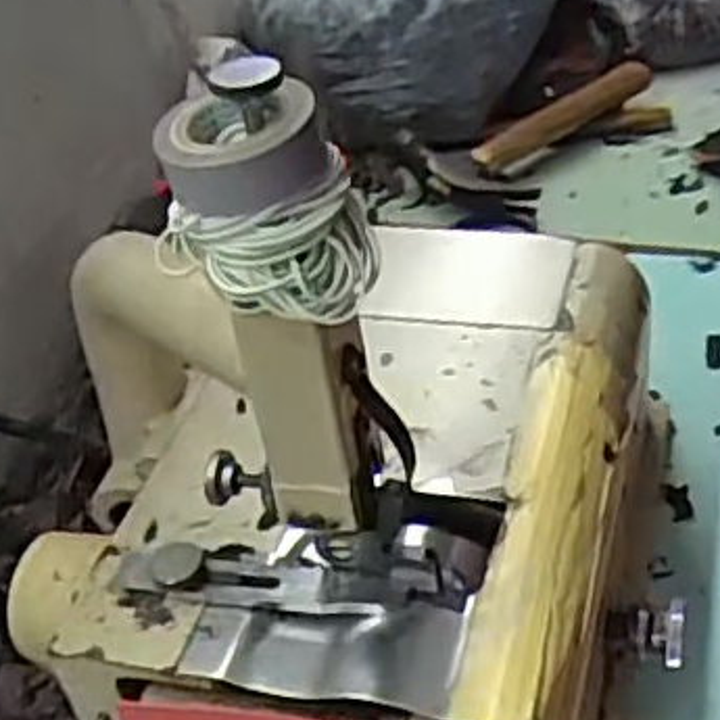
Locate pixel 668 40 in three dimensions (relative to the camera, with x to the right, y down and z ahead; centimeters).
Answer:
(30.3, -31.3, 115.3)

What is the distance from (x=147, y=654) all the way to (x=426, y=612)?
0.391ft

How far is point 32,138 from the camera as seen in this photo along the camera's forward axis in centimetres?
78.8

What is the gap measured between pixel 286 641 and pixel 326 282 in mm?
184

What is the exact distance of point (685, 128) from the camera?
106.7cm

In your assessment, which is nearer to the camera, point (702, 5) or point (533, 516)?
point (533, 516)

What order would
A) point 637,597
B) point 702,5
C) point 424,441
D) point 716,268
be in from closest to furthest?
1. point 424,441
2. point 637,597
3. point 716,268
4. point 702,5

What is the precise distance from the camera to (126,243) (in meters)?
0.53

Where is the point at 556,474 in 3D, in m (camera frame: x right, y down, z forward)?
(0.092, 0.054, 0.544)

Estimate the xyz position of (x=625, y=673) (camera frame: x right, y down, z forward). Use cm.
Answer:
(14.1, 16.7, 61.3)

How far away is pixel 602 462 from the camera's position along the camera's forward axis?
566mm

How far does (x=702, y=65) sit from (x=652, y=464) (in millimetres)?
568

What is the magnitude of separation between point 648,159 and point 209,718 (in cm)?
71.8

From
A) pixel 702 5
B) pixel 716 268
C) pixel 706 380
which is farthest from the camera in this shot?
pixel 702 5

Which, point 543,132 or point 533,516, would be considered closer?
point 533,516

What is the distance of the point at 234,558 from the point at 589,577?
0.16m

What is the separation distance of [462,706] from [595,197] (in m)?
0.62

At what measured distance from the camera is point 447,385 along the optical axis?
1.993 feet

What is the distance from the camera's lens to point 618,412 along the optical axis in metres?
0.60

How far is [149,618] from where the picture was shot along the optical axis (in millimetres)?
509

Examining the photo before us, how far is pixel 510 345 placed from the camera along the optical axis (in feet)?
2.05

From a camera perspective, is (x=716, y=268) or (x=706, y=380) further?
(x=716, y=268)

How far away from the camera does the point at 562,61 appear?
1.10 metres
